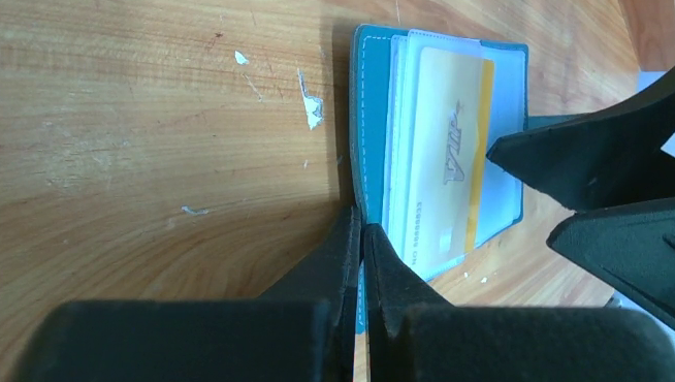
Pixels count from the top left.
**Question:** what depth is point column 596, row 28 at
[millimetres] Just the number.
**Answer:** 380

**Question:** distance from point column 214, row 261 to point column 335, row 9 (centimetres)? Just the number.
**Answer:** 8.3

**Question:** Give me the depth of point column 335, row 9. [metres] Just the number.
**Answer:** 0.137

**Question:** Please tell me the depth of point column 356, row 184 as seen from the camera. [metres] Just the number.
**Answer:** 0.146

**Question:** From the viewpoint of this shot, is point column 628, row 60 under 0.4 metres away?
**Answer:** No.

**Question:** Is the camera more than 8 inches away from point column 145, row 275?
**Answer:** No.

